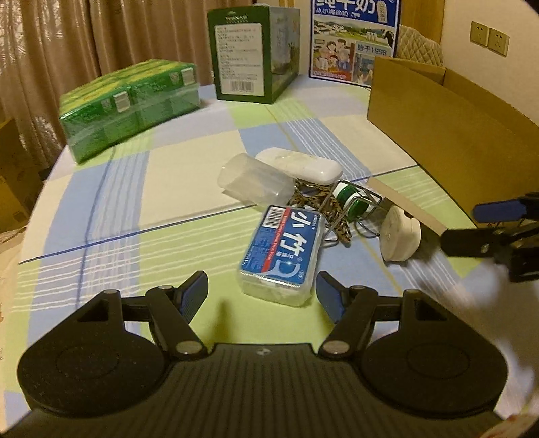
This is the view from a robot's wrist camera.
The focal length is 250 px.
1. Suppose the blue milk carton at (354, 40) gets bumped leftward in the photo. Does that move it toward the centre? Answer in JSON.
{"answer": "yes"}
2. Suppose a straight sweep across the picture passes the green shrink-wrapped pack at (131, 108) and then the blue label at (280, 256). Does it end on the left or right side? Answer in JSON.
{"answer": "right"}
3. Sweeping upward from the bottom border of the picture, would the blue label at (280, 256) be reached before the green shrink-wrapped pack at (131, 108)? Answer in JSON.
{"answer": "yes"}
